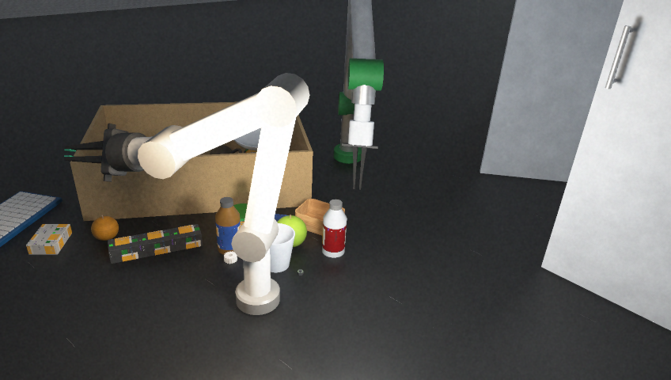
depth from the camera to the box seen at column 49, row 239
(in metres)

1.20

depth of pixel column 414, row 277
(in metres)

1.19

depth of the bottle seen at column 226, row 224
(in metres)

1.18

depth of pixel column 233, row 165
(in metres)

1.33

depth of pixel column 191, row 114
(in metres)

1.64

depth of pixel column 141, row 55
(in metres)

2.69

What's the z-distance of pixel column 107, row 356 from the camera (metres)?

0.94

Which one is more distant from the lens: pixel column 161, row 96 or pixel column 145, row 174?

pixel column 161, row 96

